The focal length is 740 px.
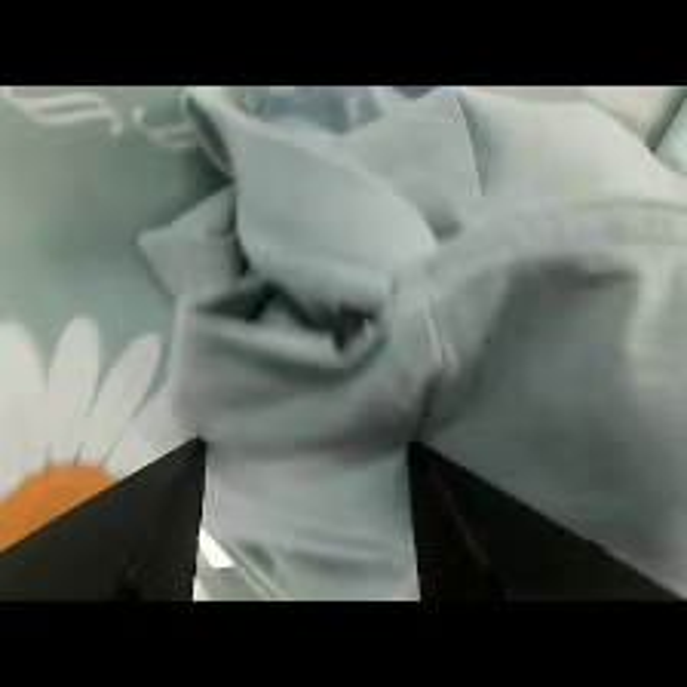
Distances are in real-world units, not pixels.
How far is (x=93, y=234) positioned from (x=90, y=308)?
0.069ft

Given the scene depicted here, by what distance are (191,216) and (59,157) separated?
0.04m

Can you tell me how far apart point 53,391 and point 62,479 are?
28 millimetres

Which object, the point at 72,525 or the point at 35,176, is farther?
the point at 35,176

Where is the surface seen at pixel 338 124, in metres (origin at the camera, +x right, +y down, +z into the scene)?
(0.006, -0.074, 0.234)

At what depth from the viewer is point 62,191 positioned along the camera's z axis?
0.20 m

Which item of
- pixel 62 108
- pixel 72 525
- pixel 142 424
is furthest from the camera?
pixel 142 424

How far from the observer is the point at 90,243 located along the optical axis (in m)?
0.21

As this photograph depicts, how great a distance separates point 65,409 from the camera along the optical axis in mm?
214

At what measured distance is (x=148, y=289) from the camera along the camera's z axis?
0.22 m

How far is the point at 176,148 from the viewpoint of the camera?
21.4 centimetres

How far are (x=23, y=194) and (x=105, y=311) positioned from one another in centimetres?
3.9

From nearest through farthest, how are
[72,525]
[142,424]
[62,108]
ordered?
1. [72,525]
2. [62,108]
3. [142,424]

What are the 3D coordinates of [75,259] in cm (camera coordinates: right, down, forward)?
(-6.8, -2.7, 20.5)

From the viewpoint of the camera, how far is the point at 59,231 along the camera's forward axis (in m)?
0.20

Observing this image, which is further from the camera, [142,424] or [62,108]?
[142,424]

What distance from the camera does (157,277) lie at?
221mm

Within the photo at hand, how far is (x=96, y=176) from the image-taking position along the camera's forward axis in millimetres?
203

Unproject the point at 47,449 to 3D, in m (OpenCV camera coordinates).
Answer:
(-0.079, 0.027, 0.213)

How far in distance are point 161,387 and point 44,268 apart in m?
0.05

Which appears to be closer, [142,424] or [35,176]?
[35,176]

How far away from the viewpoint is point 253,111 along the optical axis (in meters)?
0.22
